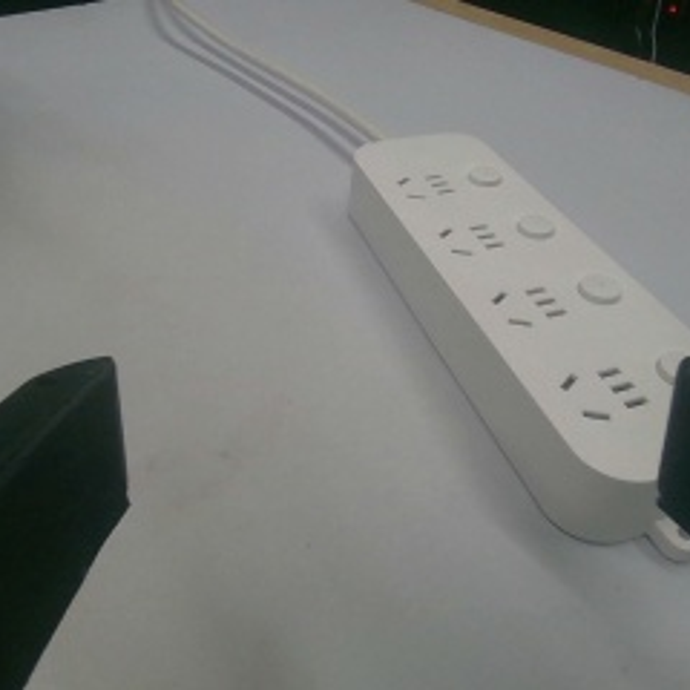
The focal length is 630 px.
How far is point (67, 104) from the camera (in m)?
0.39
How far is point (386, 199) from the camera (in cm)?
25.9
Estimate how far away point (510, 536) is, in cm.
18.2
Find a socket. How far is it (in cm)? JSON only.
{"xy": [562, 343], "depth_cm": 19.6}
